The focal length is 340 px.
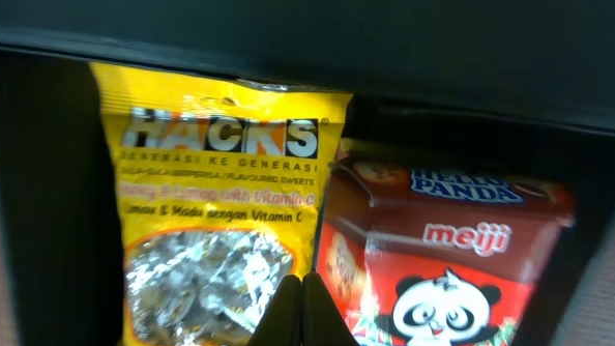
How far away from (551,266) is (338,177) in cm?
8.2

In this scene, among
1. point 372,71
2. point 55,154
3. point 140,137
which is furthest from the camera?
point 140,137

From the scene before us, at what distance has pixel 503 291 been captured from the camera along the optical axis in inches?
4.11

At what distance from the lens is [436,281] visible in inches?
4.08

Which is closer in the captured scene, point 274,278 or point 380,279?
point 380,279

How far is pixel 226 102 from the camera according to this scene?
0.15 m

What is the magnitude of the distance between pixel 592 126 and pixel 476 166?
0.122ft

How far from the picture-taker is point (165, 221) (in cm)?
14.6

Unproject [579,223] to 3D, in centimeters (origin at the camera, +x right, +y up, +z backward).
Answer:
(9.0, -1.7, -11.3)

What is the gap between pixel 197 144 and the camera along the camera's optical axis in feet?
0.49

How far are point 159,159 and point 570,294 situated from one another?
0.537 ft

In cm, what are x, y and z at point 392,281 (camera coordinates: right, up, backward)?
(2.6, -3.3, -10.4)

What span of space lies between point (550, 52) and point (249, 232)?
0.405 ft

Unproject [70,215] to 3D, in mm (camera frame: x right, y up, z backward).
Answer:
(-103, -19, -142)

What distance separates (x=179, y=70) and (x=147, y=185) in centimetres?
7.1

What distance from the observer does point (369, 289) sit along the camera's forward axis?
0.347ft

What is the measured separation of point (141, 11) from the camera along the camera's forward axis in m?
0.09

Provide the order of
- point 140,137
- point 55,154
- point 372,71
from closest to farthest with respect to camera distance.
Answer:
point 372,71, point 55,154, point 140,137

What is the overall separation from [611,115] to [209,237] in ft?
0.48

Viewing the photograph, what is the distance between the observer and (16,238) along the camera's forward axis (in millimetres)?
116

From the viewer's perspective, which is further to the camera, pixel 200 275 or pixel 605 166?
pixel 200 275

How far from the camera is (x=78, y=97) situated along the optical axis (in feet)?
0.45
